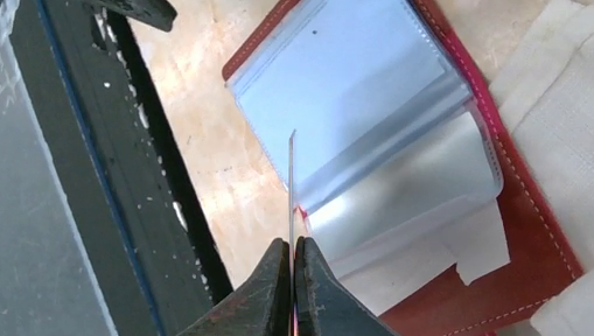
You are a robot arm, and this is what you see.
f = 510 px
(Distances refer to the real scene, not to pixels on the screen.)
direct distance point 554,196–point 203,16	0.188m
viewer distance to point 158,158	0.306m
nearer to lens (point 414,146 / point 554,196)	point 554,196
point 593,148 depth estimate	0.153m
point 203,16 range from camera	0.262m
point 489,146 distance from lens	0.168m
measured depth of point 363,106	0.202m
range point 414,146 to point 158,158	0.173m
